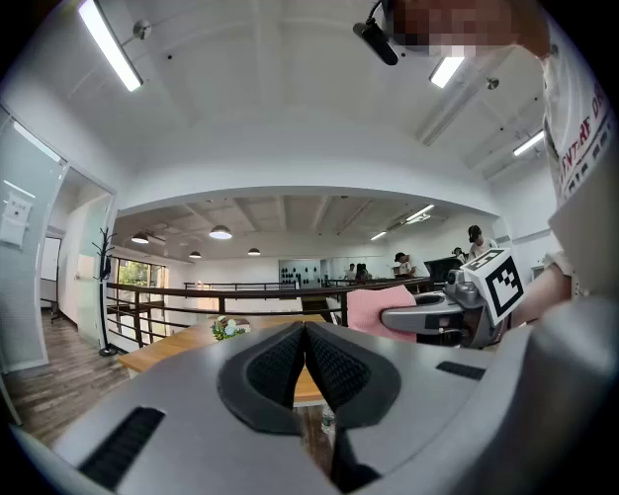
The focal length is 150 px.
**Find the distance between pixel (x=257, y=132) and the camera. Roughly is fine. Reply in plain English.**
The camera is 6 feet from pixel (x=257, y=132).

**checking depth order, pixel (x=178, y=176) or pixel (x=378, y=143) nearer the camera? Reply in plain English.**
Pixel (x=178, y=176) is nearer.

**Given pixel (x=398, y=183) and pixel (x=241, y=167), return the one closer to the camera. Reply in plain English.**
Pixel (x=241, y=167) is closer to the camera.

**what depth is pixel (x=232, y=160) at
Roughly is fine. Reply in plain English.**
Approximately 5 feet.

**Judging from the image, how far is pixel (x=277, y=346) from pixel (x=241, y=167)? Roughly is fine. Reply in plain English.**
It's about 6 feet.

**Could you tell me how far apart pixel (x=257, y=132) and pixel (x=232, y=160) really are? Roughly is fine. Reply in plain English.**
It comes to 2 feet.

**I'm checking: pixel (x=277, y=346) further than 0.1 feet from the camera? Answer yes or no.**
Yes.

